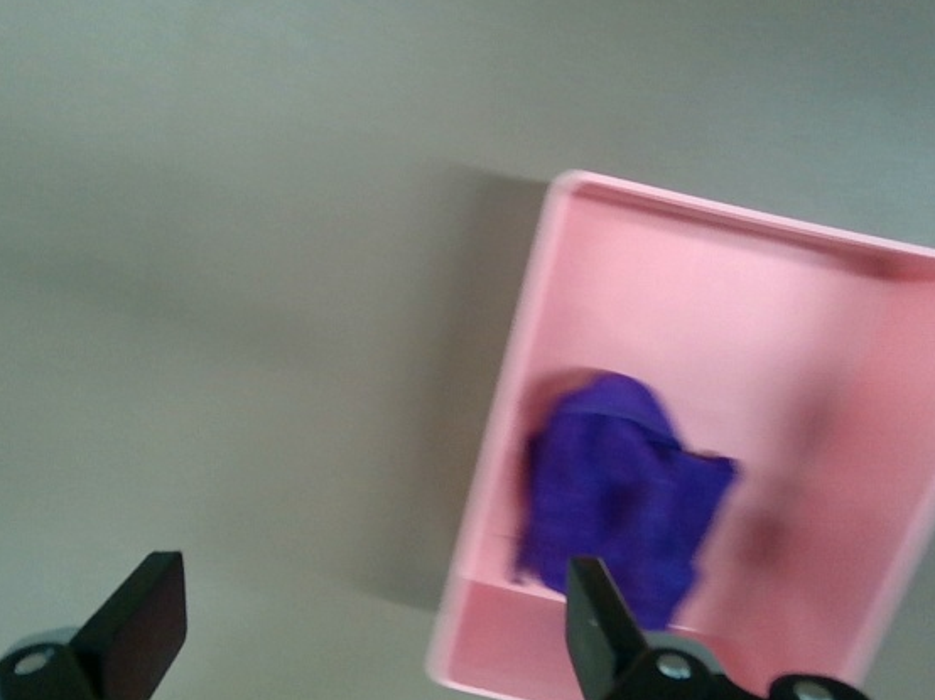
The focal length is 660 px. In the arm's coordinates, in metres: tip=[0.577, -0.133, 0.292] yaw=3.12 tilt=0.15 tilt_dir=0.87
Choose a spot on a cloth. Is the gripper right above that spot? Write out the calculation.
Cloth: pixel (621, 498)
Where the gripper would land: (447, 319)
Error right in the picture ≈ 0.116 m
Error up in the picture ≈ -0.113 m
Picture right, in the arm's axes = (cos(yaw), sin(yaw)) = (cos(3.12), sin(3.12)) = (-1.000, 0.022)
Picture up, in the arm's axes = (-sin(yaw), cos(yaw)) = (-0.022, -1.000)
Move = error right × picture right + error up × picture up = 0.116 × (-1.000, 0.022) + (-0.113) × (-0.022, -1.000) = (-0.114, 0.116) m
Target = tip + move = (0.577, -0.133) + (-0.114, 0.116) = (0.463, -0.017) m
Distance to move = √((-0.114)² + 0.116²) = 0.163 m
Lined up (within 0.02 m)? 0.163 ≥ 0.02, so no
